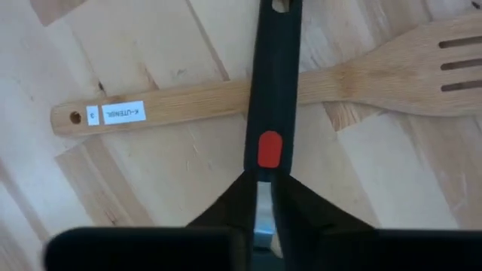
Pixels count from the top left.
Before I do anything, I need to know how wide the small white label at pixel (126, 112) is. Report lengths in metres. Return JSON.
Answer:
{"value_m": 0.012}
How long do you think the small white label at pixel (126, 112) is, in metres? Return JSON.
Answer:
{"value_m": 0.027}
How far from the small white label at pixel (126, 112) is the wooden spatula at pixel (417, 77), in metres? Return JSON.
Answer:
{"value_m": 0.179}
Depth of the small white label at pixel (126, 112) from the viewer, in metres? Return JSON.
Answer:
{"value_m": 0.155}
